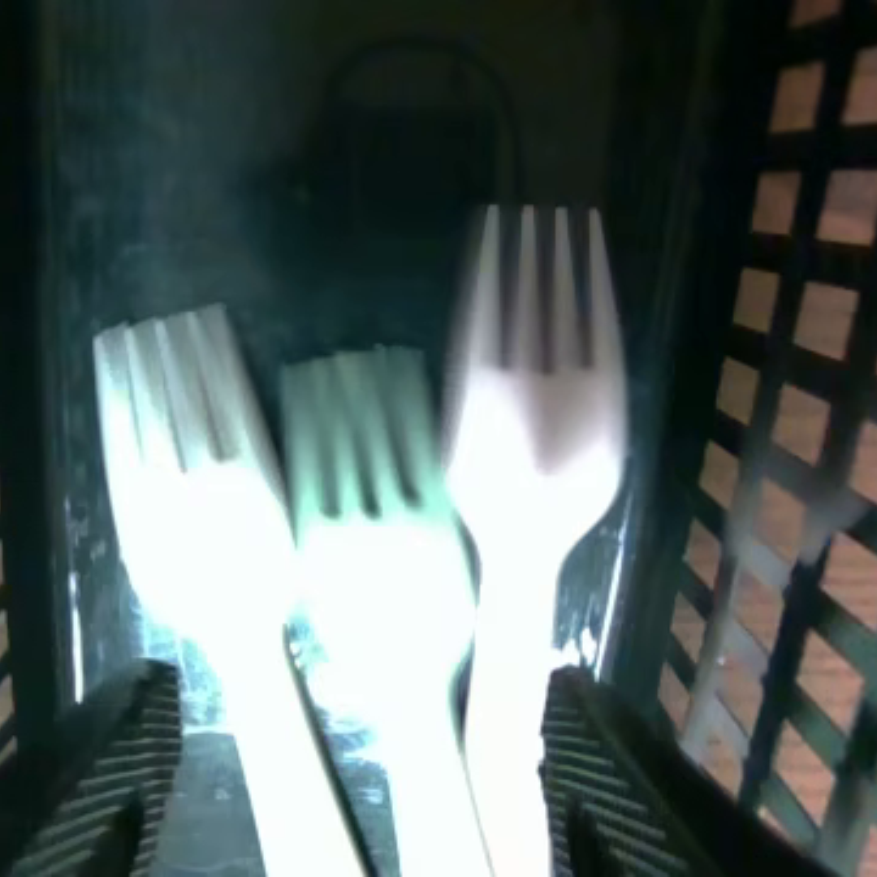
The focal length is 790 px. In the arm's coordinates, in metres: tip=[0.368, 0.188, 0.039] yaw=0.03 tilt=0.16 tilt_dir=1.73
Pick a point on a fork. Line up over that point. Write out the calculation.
Fork: pixel (193, 473)
Going straight down, the gripper lands at: (358, 652)
Error right in the picture ≈ -0.022 m
Error up in the picture ≈ 0.025 m
Picture right, in the arm's axes = (cos(yaw), sin(yaw)) = (cos(0.03), sin(0.03)) = (1.000, 0.030)
Picture up, in the arm's axes = (-sin(yaw), cos(yaw)) = (-0.030, 1.000)
Move = error right × picture right + error up × picture up = -0.022 × (1.000, 0.030) + 0.025 × (-0.030, 1.000) = (-0.023, 0.024) m
Goal = tip + move = (0.368, 0.188) + (-0.023, 0.024) = (0.345, 0.212) m
Distance to move = √((-0.023)² + 0.024²) = 0.033 m
Lined up already (within 0.02 m)? 0.033 ≥ 0.02, so no
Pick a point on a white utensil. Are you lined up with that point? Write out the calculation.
White utensil: pixel (381, 556)
Going straight down, the gripper lands at: (358, 652)
Error right in the picture ≈ 0.003 m
Error up in the picture ≈ 0.014 m
Picture right, in the arm's axes = (cos(yaw), sin(yaw)) = (cos(0.03), sin(0.03)) = (1.000, 0.030)
Picture up, in the arm's axes = (-sin(yaw), cos(yaw)) = (-0.030, 1.000)
Move = error right × picture right + error up × picture up = 0.003 × (1.000, 0.030) + 0.014 × (-0.030, 1.000) = (0.003, 0.014) m
Goal = tip + move = (0.368, 0.188) + (0.003, 0.014) = (0.371, 0.202) m
Distance to move = √(0.003² + 0.014²) = 0.014 m
Lined up (within 0.02 m)? 0.014 < 0.02, so yes
